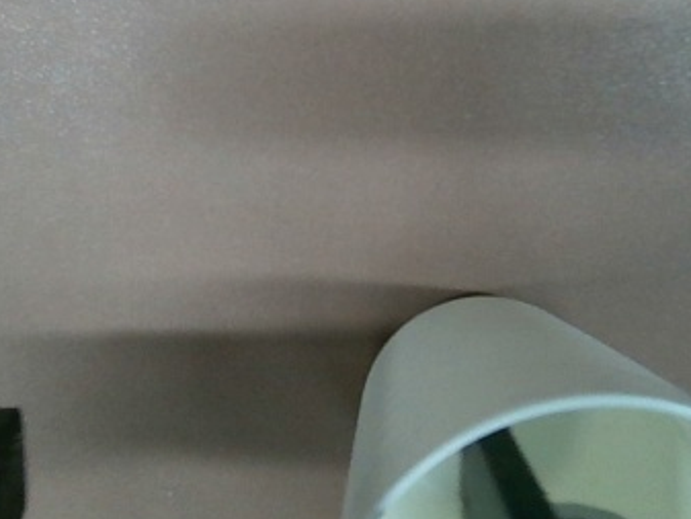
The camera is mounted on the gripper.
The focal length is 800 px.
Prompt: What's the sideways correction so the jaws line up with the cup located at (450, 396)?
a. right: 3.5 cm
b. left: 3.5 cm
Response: a

